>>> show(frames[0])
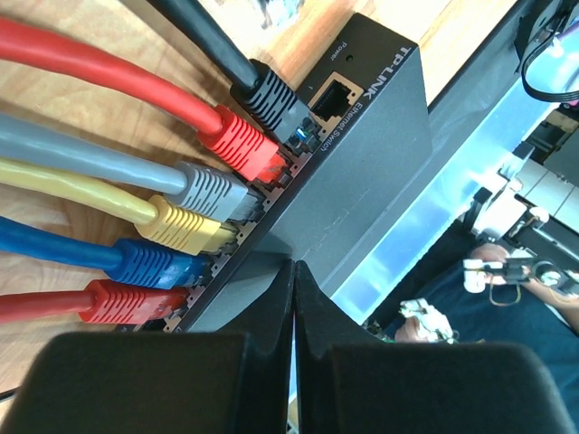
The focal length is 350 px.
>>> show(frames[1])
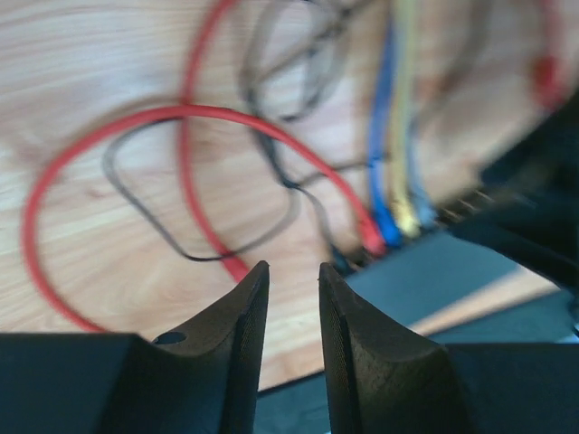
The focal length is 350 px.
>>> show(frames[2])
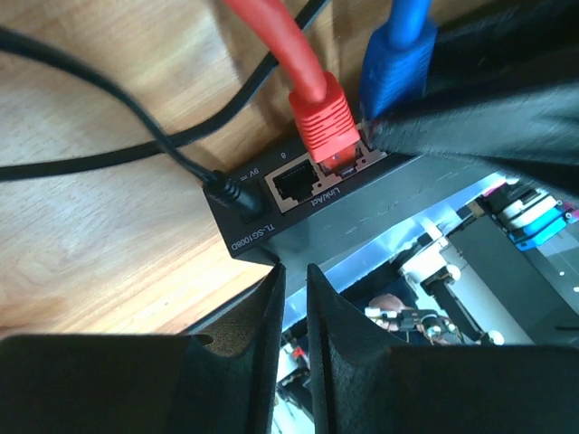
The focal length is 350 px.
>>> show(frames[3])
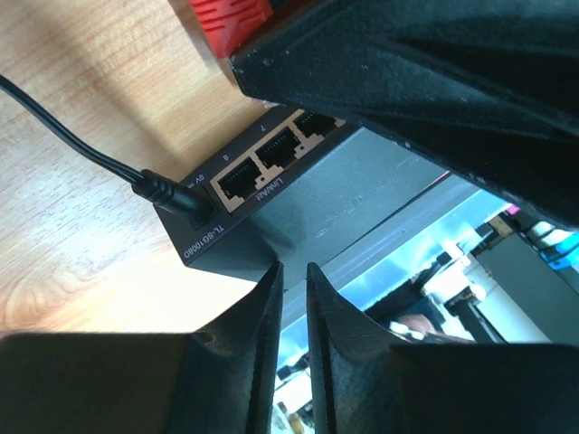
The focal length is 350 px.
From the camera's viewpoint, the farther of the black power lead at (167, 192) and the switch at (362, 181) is the switch.
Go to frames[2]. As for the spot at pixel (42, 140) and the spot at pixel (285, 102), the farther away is the spot at pixel (285, 102).
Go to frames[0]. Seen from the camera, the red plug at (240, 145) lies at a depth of 9 centimeters.
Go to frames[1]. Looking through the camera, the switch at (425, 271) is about 29 centimeters away.
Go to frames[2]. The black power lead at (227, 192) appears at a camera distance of 9 centimeters.
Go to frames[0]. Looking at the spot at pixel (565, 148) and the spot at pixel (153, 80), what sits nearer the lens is the spot at pixel (153, 80).
